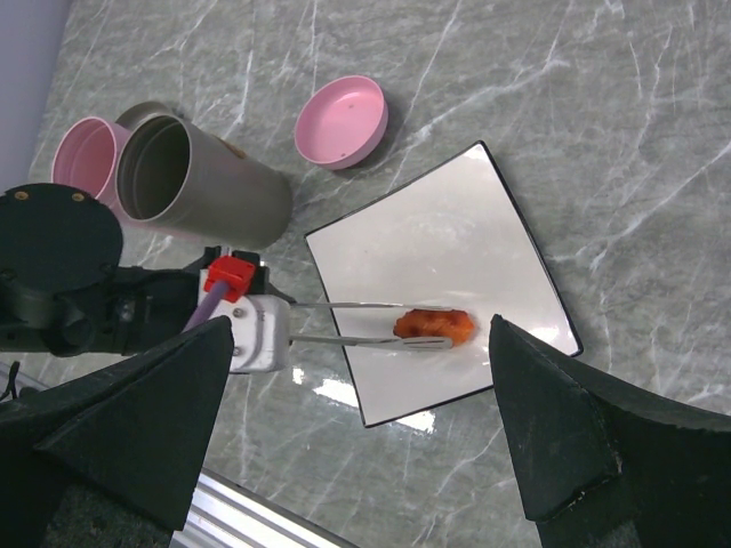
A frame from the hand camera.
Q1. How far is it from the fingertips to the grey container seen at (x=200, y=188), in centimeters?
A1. 32.1 cm

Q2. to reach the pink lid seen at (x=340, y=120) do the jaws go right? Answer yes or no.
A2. no

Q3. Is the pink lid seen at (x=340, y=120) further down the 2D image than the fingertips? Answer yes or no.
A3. no

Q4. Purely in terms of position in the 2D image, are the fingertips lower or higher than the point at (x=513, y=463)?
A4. higher

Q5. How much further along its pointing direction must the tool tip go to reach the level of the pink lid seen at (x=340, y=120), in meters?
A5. 0.385 m

